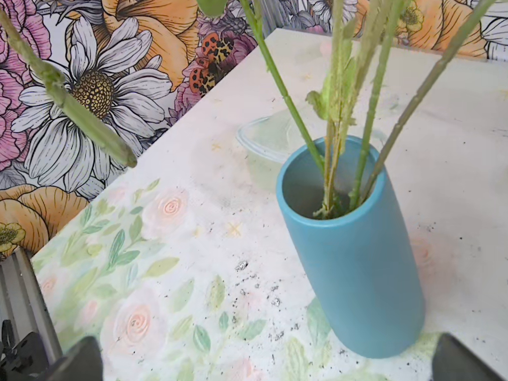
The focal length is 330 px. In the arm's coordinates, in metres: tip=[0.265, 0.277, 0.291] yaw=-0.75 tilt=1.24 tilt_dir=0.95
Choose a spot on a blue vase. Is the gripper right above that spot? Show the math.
Blue vase: pixel (353, 250)
Where the gripper would land: below the image
Error right in the image ≈ 0.024 m
Error up in the image ≈ 0.076 m
Image right, in the arm's axes = (cos(yaw), sin(yaw)) = (cos(-0.75), sin(-0.75)) = (0.732, -0.682)
Image up, in the arm's axes = (-sin(yaw), cos(yaw)) = (0.682, 0.732)
Move = error right · image right + error up · image up = 0.024 · (0.732, -0.682) + 0.076 · (0.682, 0.732) = (0.069, 0.039) m
Goal = tip + move = (0.265, 0.277) + (0.069, 0.039) = (0.334, 0.316) m
Length of the move = √(0.069² + 0.039²) = 0.079 m
Lined up (within 0.02 m)? 0.079 ≥ 0.02, so no
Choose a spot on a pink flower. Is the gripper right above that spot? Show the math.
Pink flower: pixel (134, 328)
Where the gripper would land: below the image
Error right in the image ≈ -0.291 m
Error up in the image ≈ 0.127 m
Image right, in the arm's axes = (cos(yaw), sin(yaw)) = (cos(-0.75), sin(-0.75)) = (0.732, -0.682)
Image up, in the arm's axes = (-sin(yaw), cos(yaw)) = (0.682, 0.732)
Move = error right · image right + error up · image up = -0.291 · (0.732, -0.682) + 0.127 · (0.682, 0.732) = (-0.126, 0.291) m
Goal = tip + move = (0.265, 0.277) + (-0.126, 0.291) = (0.139, 0.568) m
Length of the move = √((-0.126)² + 0.291²) = 0.317 m
Lined up (within 0.02 m)? 0.317 ≥ 0.02, so no
